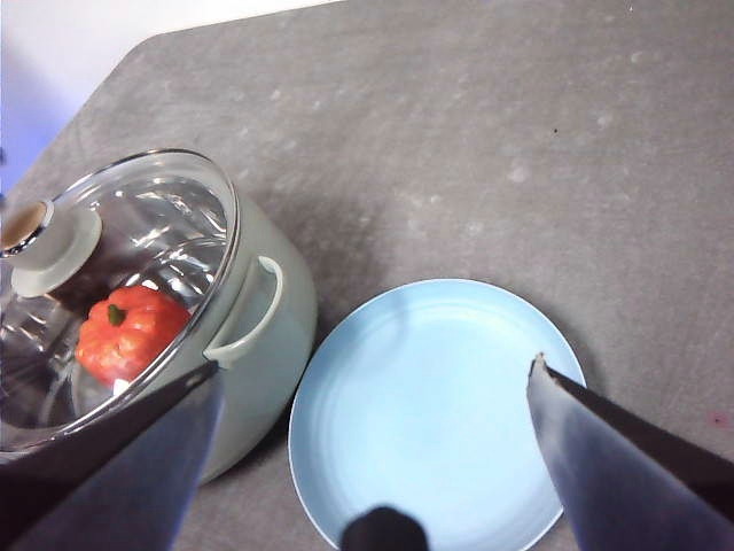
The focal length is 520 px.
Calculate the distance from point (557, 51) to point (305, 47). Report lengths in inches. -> 13.8
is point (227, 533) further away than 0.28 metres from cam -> Yes
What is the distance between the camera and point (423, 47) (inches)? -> 24.1
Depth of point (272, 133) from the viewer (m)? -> 0.625
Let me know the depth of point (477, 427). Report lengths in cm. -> 34.2
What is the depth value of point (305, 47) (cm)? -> 71.5
